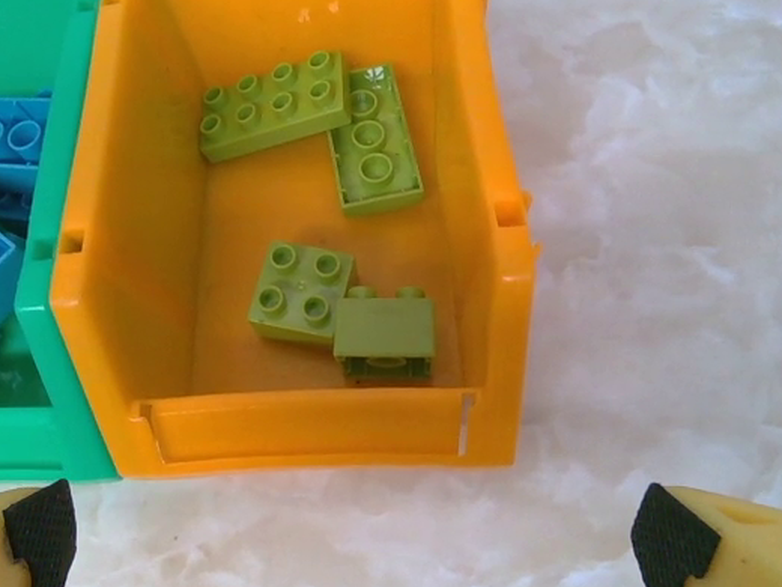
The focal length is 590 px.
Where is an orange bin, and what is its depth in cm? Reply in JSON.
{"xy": [169, 231], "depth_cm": 20.7}
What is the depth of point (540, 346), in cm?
21.2
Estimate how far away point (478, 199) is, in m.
0.16
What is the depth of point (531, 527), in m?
0.19
